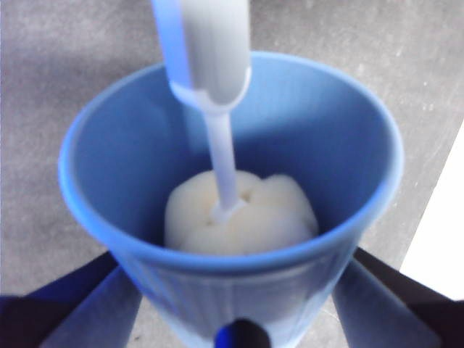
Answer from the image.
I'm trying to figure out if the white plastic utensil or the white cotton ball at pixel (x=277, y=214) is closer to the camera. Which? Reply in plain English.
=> The nearer one is the white plastic utensil.
